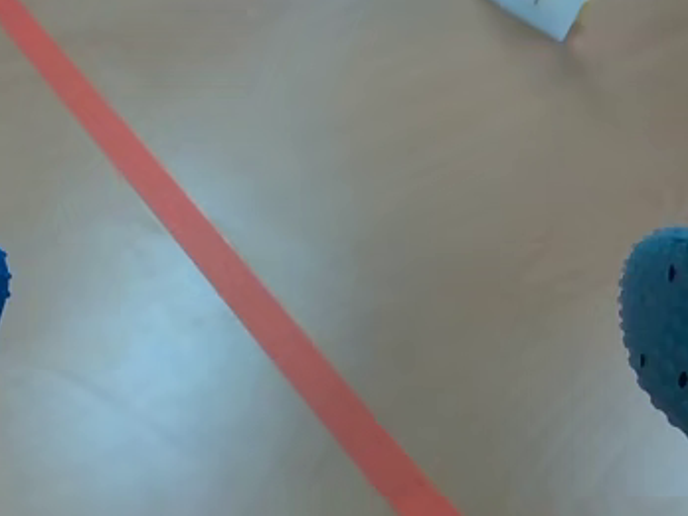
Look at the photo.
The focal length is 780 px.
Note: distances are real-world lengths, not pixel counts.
Point (653, 489) and point (362, 424) sit about 12.1 cm from each other.
In this image, the depth of point (303, 58) is roughly 45.9 cm.
Given point (424, 457) and point (588, 295), the farther one from the lens is point (588, 295).
